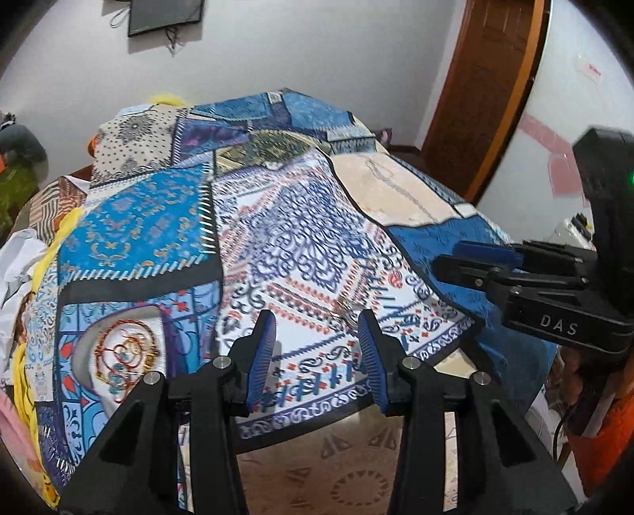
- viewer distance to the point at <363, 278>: 0.190 metres
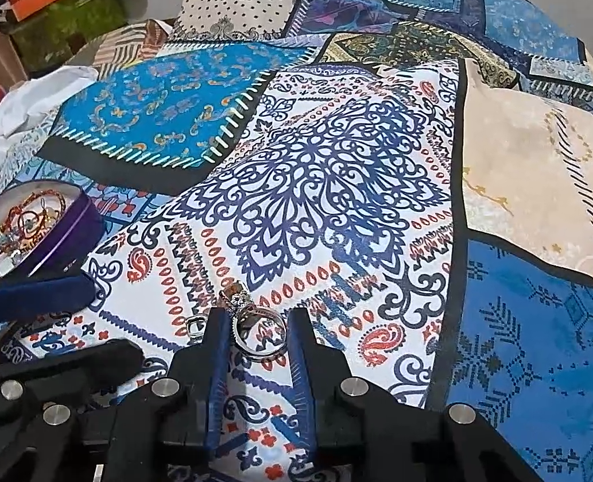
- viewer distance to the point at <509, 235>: 0.148 metres
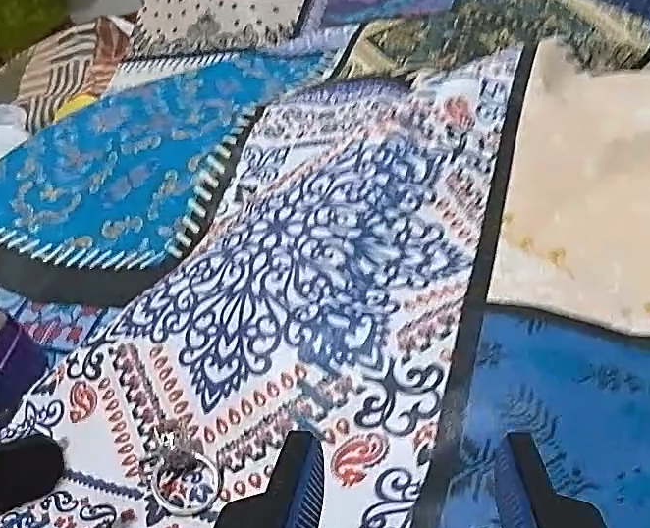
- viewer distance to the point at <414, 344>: 0.186 metres
